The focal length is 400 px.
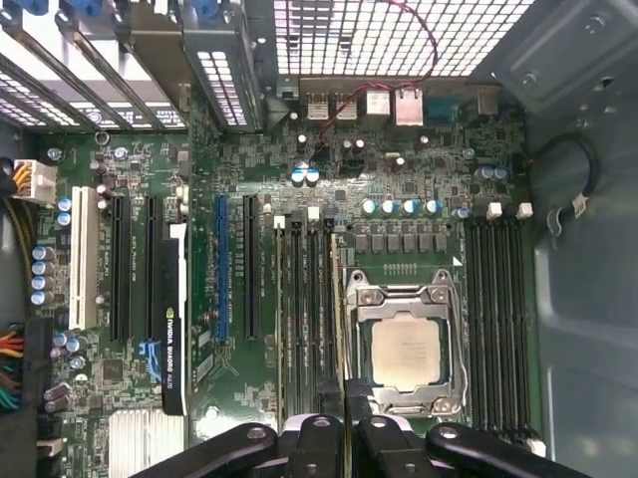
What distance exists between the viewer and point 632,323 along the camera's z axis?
191mm

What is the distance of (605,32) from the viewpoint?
156 millimetres

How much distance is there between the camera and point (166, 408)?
0.180 meters

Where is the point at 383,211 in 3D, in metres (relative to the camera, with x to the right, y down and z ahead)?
(0.043, -0.021, 0.256)

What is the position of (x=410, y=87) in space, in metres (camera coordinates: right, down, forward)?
(0.056, -0.095, 0.236)

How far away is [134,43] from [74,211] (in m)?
0.124

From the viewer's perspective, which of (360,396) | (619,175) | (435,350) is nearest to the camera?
(360,396)

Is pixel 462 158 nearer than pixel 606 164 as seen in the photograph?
No

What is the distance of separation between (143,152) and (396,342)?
20.3 cm

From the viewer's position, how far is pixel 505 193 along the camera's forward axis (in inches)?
10.45

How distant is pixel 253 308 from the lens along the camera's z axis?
24.8 centimetres

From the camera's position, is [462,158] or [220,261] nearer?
[220,261]

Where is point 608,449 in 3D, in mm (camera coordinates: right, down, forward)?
(153, 108, 205)

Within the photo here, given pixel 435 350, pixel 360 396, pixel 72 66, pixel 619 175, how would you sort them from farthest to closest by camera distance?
pixel 435 350 → pixel 619 175 → pixel 72 66 → pixel 360 396

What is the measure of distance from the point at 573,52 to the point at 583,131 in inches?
2.34

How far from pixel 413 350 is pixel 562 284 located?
101 mm

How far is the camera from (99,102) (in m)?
0.212

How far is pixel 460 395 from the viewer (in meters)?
0.251

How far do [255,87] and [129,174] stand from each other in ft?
0.348

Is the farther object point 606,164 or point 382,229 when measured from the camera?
point 382,229

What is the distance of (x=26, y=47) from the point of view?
0.159 metres

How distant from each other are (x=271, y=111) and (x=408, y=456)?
22.0cm

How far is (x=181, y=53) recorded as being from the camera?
0.164 meters
